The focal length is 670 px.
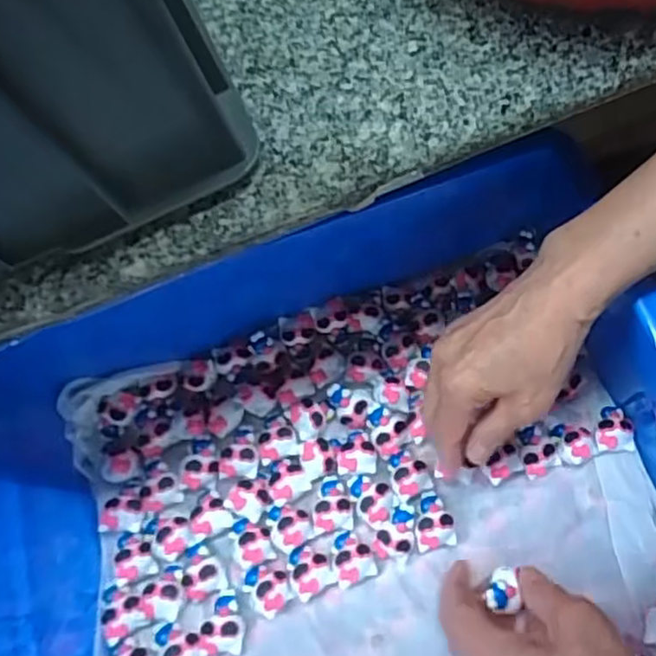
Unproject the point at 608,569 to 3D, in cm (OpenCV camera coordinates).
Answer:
(18.1, 15.4, 42.5)

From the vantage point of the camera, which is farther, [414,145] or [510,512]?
[510,512]

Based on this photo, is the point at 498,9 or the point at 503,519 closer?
the point at 498,9

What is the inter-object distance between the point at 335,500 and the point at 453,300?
158 millimetres

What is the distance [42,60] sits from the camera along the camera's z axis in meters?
0.217

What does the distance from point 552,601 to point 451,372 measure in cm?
13.2

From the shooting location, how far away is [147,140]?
26.4 centimetres

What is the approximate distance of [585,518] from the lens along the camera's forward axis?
43.8cm

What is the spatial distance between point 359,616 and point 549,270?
254 mm

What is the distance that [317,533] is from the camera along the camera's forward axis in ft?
1.518

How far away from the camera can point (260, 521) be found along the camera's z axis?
47.0 cm

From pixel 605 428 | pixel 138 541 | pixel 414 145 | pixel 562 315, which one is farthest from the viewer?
pixel 138 541

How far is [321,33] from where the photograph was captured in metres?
0.316

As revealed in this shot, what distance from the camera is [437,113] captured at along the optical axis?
0.290 meters

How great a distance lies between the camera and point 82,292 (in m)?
0.300

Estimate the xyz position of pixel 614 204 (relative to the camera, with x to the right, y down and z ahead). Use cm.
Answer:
(15.2, -6.5, 33.1)

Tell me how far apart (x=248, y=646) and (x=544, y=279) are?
0.962ft

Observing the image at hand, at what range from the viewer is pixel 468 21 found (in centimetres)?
30.1

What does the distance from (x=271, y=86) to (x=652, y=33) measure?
0.597ft

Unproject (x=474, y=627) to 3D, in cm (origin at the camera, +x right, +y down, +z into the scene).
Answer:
(7.9, 15.4, 36.2)

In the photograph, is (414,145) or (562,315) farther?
(562,315)

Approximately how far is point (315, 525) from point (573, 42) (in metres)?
0.332

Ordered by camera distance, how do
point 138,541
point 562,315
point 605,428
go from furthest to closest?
1. point 138,541
2. point 605,428
3. point 562,315
